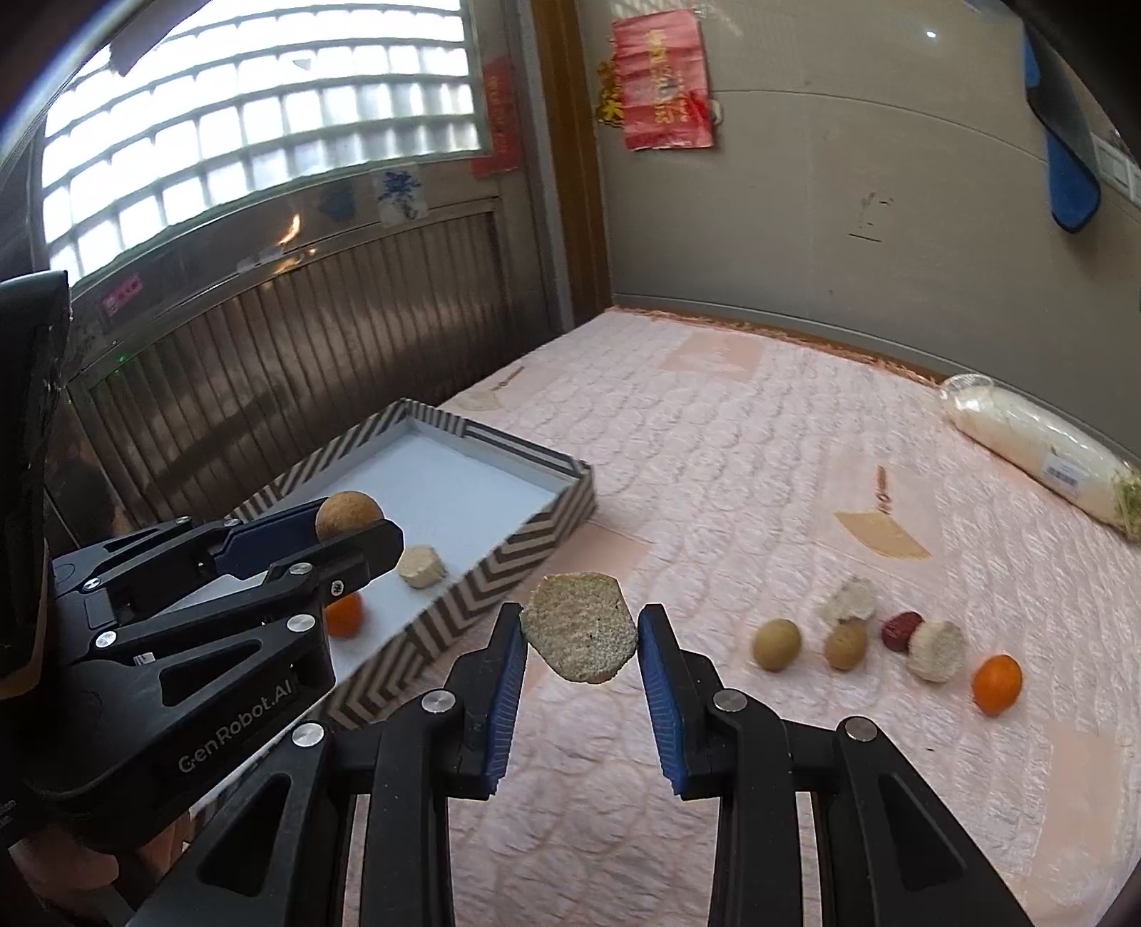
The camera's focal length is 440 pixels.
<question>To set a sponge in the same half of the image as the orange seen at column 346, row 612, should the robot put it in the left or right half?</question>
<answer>left</answer>
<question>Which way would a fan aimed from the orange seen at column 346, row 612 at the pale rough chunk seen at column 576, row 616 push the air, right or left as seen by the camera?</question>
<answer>right</answer>
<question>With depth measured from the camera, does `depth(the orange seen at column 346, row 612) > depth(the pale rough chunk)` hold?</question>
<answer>yes</answer>
